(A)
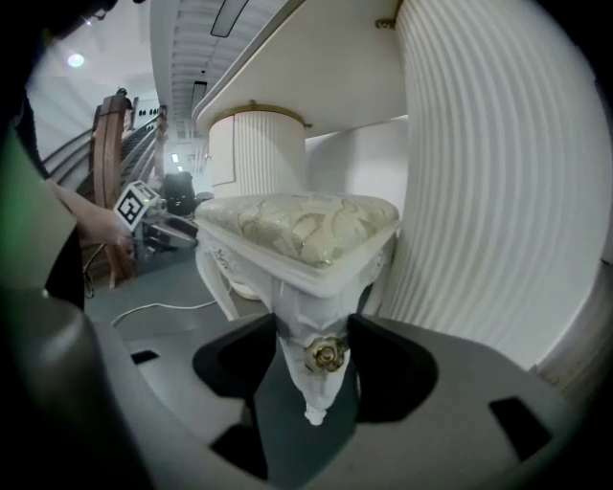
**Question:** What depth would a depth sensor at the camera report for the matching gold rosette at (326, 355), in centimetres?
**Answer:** About 7.5 centimeters.

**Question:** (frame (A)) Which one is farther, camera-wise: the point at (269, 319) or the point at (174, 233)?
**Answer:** The point at (174, 233).

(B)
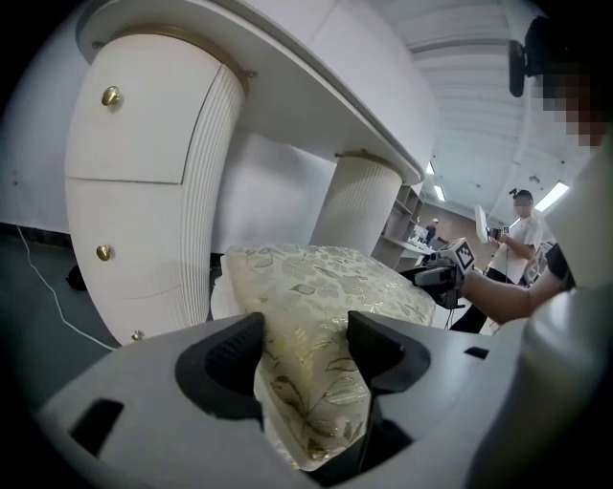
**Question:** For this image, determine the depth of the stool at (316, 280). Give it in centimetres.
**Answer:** About 13.1 centimeters.

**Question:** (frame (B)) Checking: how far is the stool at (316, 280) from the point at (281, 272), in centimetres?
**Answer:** About 3.3 centimeters.

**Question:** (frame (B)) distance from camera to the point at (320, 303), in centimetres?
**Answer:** About 11.7 centimeters.

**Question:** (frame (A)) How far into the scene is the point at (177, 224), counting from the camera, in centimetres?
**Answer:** About 25.1 centimeters.

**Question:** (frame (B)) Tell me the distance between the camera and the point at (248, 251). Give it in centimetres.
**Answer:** About 14.4 centimeters.

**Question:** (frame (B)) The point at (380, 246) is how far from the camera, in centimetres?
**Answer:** About 114.5 centimeters.

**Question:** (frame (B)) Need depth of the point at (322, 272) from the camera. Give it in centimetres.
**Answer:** About 14.0 centimeters.

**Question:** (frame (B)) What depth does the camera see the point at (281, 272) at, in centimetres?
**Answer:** About 12.8 centimeters.

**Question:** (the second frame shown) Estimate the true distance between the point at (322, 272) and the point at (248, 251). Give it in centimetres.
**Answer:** About 7.9 centimeters.

